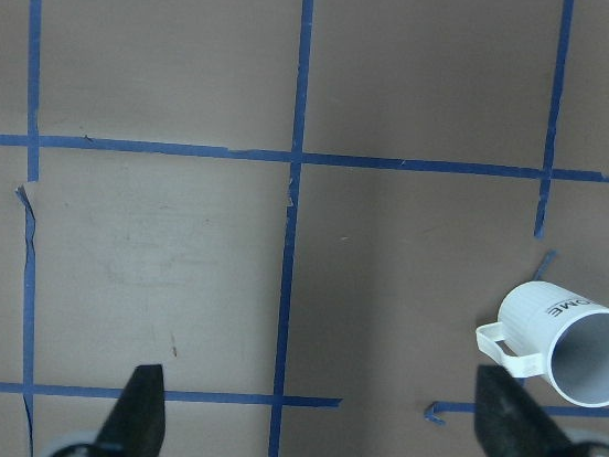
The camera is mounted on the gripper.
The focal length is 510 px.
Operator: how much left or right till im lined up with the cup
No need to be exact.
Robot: right: 0.26m
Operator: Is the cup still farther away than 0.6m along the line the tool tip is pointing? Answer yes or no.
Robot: no
